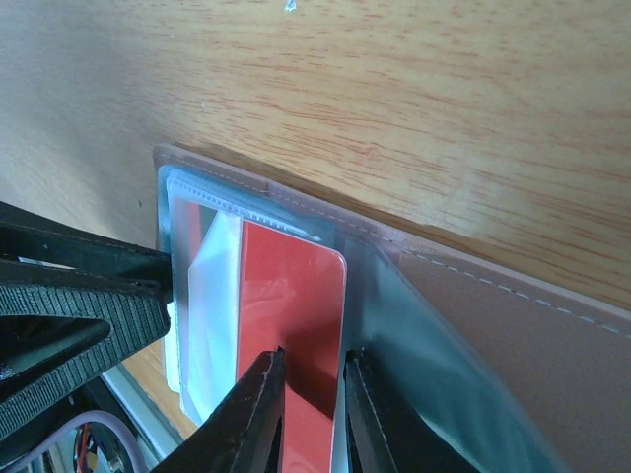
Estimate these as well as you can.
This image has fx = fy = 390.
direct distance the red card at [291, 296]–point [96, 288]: 0.05 metres
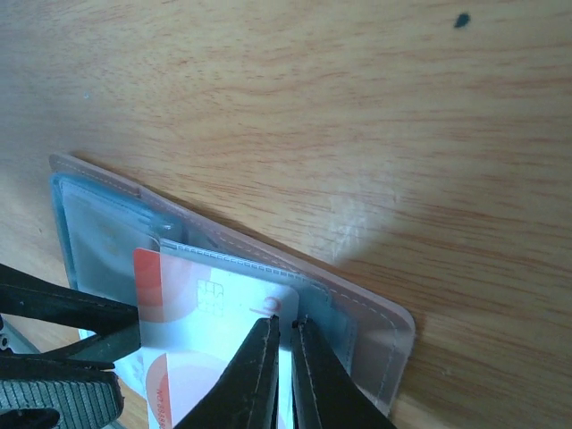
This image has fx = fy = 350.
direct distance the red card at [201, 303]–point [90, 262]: 0.07 metres
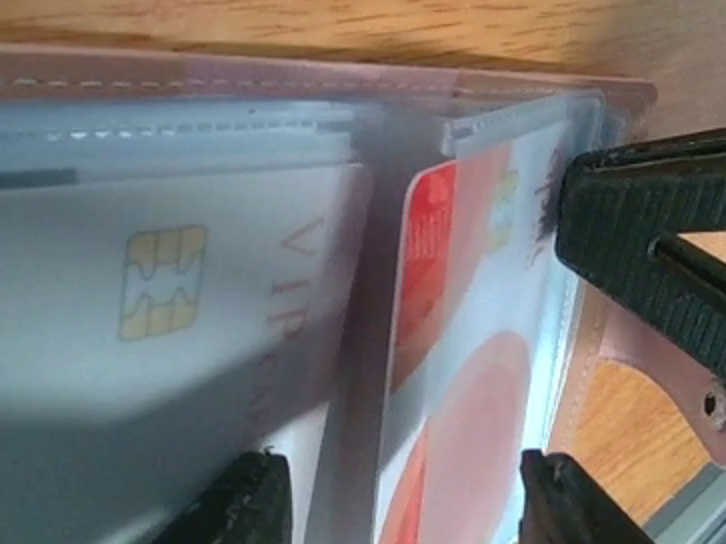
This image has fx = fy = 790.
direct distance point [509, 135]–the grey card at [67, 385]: 0.07 metres
